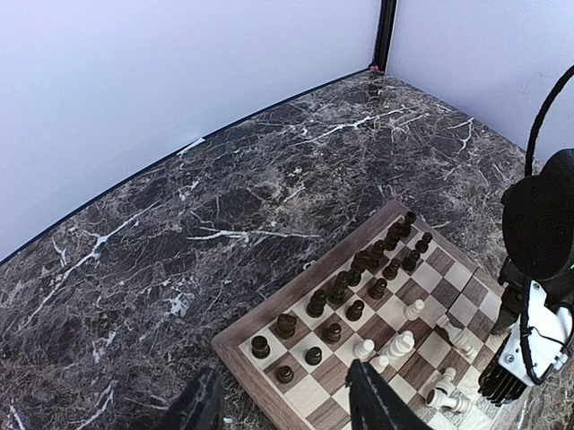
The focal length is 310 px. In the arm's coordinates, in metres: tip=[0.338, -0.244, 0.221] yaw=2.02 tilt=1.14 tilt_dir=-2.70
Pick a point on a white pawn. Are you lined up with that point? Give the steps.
White pawn: pixel (413, 311)
Going straight down, the gripper lands at: (283, 417)
Offset right in the image ≈ 0.131 m
Offset up in the image ≈ 0.092 m
Image right, in the arm's axes = (cos(yaw), sin(yaw)) = (cos(2.02), sin(2.02)) = (-0.434, 0.901)
Image up, in the arm's axes = (-sin(yaw), cos(yaw)) = (-0.901, -0.434)
Move = offset right · image right + offset up · image up = 0.131 · (-0.434, 0.901) + 0.092 · (-0.901, -0.434) = (-0.140, 0.078) m
Target = tip + move = (0.338, -0.244) + (-0.140, 0.078) = (0.198, -0.166) m
Distance to move = √((-0.140)² + 0.078²) = 0.160 m
Lined up (within 0.02 m)? 0.160 ≥ 0.02, so no
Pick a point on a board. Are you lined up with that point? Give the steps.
Board: pixel (453, 287)
Going straight down, the gripper lands at: (283, 417)
Offset right in the image ≈ 0.195 m
Offset up in the image ≈ 0.121 m
Image right, in the arm's axes = (cos(yaw), sin(yaw)) = (cos(2.02), sin(2.02)) = (-0.434, 0.901)
Image up, in the arm's axes = (-sin(yaw), cos(yaw)) = (-0.901, -0.434)
Move = offset right · image right + offset up · image up = 0.195 · (-0.434, 0.901) + 0.121 · (-0.901, -0.434) = (-0.194, 0.123) m
Target = tip + move = (0.338, -0.244) + (-0.194, 0.123) = (0.144, -0.121) m
Distance to move = √((-0.194)² + 0.123²) = 0.230 m
Lined up (within 0.02 m)? 0.230 ≥ 0.02, so no
